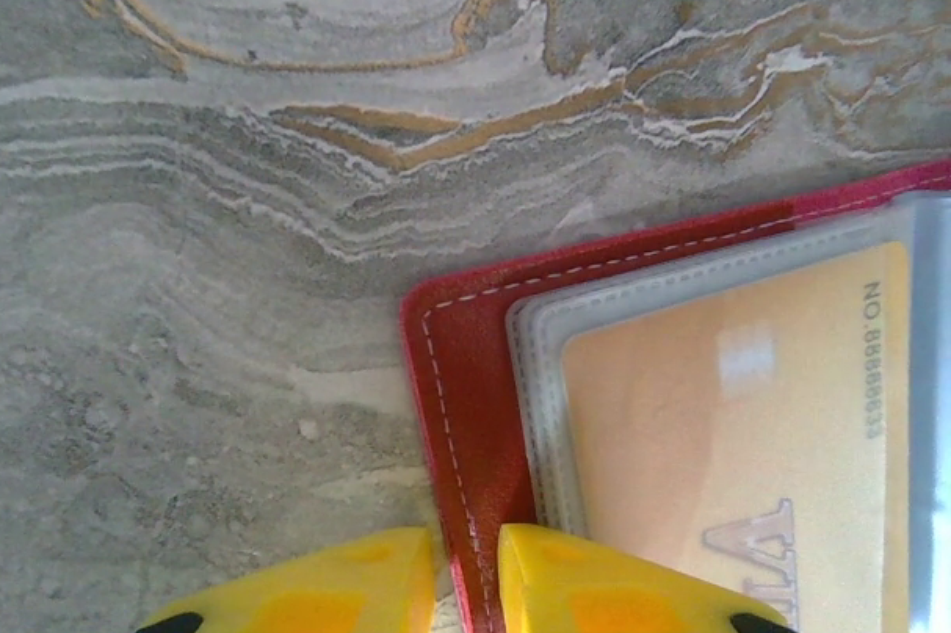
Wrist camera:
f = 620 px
Operator: which direction does the tan-yellow credit card have to move sideways to be centered in the pic?
Robot: left
Operator: Getting the red card holder at 455,336 to the tan-yellow credit card means moving it which way on screen, right or left?
Robot: right
